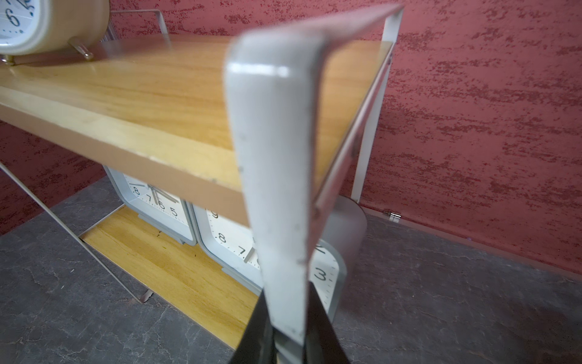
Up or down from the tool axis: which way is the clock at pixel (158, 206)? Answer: down
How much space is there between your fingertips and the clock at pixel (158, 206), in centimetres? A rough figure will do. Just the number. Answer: 23
